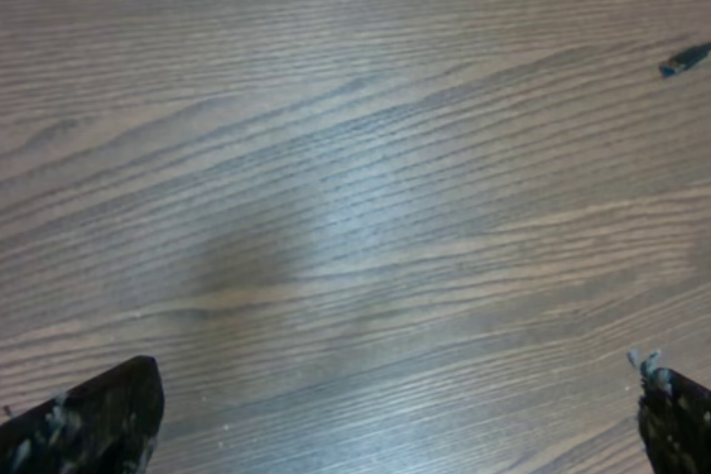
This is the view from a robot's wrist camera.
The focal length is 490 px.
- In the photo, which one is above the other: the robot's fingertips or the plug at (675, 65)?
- The plug at (675, 65) appears above the robot's fingertips in the photo.
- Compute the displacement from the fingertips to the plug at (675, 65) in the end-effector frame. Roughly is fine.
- Using the gripper's own axes, the move from the fingertips to the plug at (675, 65) is 21 centimeters to the right, 1 centimeter up and 33 centimeters forward.
